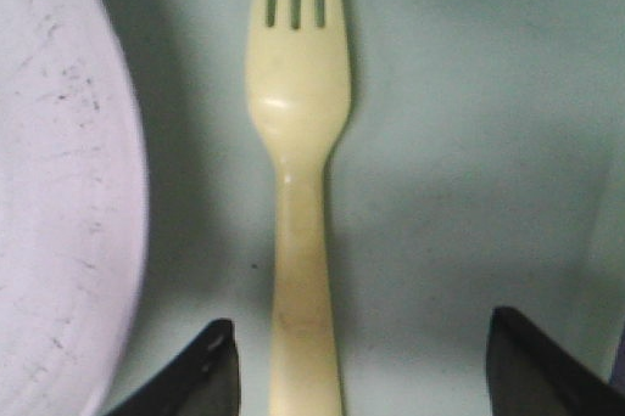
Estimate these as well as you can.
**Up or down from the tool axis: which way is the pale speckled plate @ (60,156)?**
up

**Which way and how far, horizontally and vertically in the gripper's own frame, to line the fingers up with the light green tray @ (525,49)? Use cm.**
4.0 cm right, then 5.1 cm up

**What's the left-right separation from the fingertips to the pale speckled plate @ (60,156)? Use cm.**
7.7 cm left

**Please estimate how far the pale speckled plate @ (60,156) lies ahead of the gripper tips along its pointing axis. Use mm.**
roughly 44 mm

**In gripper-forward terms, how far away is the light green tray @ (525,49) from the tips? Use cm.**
roughly 6.6 cm

